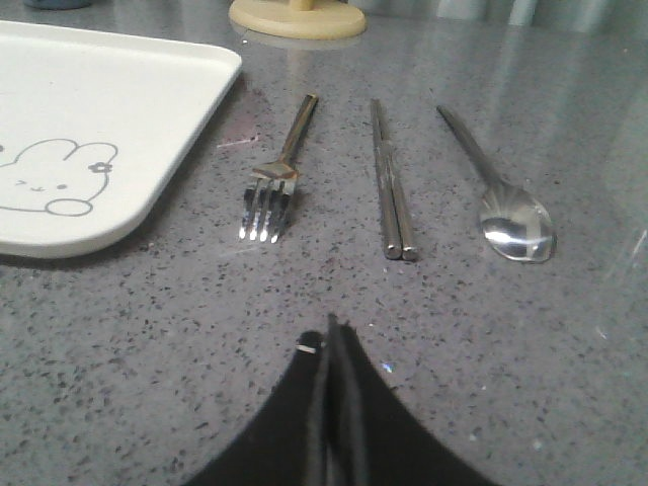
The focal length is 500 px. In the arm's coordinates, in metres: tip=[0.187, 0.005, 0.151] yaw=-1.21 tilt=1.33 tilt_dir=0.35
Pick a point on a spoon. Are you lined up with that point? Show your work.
Spoon: pixel (516, 223)
Spot straight below the gripper: (327, 473)
Error right in the image ≈ 0.094 m
Error up in the image ≈ 0.128 m
Image right, in the arm's axes = (cos(yaw), sin(yaw)) = (cos(-1.21), sin(-1.21)) = (0.353, -0.936)
Image up, in the arm's axes = (-sin(yaw), cos(yaw)) = (0.936, 0.353)
Move = error right × image right + error up × image up = 0.094 × (0.353, -0.936) + 0.128 × (0.936, 0.353) = (0.153, -0.043) m
Goal = tip + move = (0.187, 0.005) + (0.153, -0.043) = (0.340, -0.038) m
Distance to move = √(0.153² + (-0.043)²) = 0.159 m
Lined up (within 0.02 m)? 0.159 ≥ 0.02, so no
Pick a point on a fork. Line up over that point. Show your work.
Fork: pixel (270, 189)
Spot straight below the gripper: (327, 473)
Error right in the image ≈ -0.026 m
Error up in the image ≈ 0.124 m
Image right, in the arm's axes = (cos(yaw), sin(yaw)) = (cos(-1.21), sin(-1.21)) = (0.353, -0.936)
Image up, in the arm's axes = (-sin(yaw), cos(yaw)) = (0.936, 0.353)
Move = error right × image right + error up × image up = -0.026 × (0.353, -0.936) + 0.124 × (0.936, 0.353) = (0.107, 0.068) m
Goal = tip + move = (0.187, 0.005) + (0.107, 0.068) = (0.294, 0.073) m
Distance to move = √(0.107² + 0.068²) = 0.127 m
Lined up before the move (within 0.02 m)? 0.127 ≥ 0.02, so no
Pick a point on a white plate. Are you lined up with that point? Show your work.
White plate: pixel (104, 110)
Spot straight below the gripper: (327, 473)
Error right in the image ≈ -0.138 m
Error up in the image ≈ 0.225 m
Image right, in the arm's axes = (cos(yaw), sin(yaw)) = (cos(-1.21), sin(-1.21)) = (0.353, -0.936)
Image up, in the arm's axes = (-sin(yaw), cos(yaw)) = (0.936, 0.353)
Move = error right × image right + error up × image up = -0.138 × (0.353, -0.936) + 0.225 × (0.936, 0.353) = (0.162, 0.209) m
Goal = tip + move = (0.187, 0.005) + (0.162, 0.209) = (0.349, 0.214) m
Distance to move = √(0.162² + 0.209²) = 0.264 m
Lined up (within 0.02 m)? 0.264 ≥ 0.02, so no
